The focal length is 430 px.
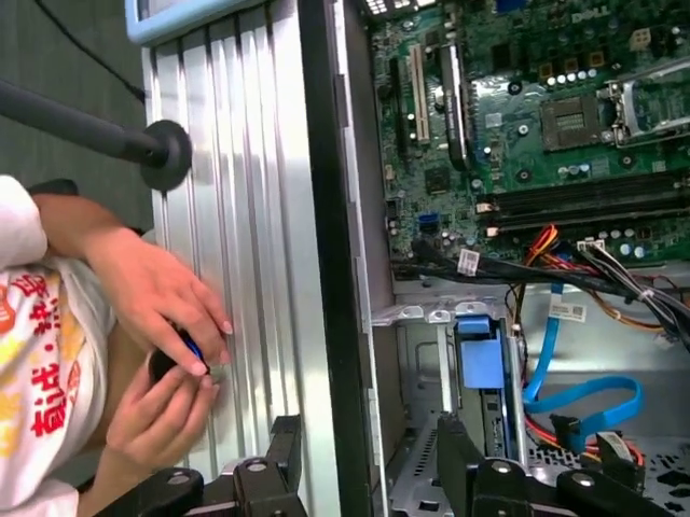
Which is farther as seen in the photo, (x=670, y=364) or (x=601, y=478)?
(x=670, y=364)

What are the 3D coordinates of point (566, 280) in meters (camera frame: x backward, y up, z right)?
(-0.292, -0.012, 0.154)

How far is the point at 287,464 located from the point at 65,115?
1.336 ft

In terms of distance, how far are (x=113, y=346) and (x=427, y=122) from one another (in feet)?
1.848

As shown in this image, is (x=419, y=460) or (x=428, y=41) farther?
(x=428, y=41)

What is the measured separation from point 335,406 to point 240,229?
0.278 m

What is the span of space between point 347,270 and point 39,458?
0.576 metres

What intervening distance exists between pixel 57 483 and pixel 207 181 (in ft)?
1.596

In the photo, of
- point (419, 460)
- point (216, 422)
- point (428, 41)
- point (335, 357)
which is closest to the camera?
point (335, 357)

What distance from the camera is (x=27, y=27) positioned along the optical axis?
1721 mm

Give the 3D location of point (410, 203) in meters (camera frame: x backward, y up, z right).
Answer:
(-0.388, 0.054, 0.061)

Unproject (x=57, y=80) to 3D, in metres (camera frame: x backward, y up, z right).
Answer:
(-1.668, 0.722, -1.125)

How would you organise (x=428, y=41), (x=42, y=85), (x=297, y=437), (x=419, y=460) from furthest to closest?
(x=42, y=85) > (x=428, y=41) > (x=419, y=460) > (x=297, y=437)

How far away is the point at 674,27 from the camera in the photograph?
316mm

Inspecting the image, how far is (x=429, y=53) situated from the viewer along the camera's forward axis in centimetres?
37.4

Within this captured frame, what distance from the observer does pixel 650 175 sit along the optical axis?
0.320 meters

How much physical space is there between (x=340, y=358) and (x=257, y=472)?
5.55 inches

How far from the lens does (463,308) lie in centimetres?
23.7

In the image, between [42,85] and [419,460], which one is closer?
[419,460]

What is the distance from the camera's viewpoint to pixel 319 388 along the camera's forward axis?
43.9cm

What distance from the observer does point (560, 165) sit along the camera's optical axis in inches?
13.63

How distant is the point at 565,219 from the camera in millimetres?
336

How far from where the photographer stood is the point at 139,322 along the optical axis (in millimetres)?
429
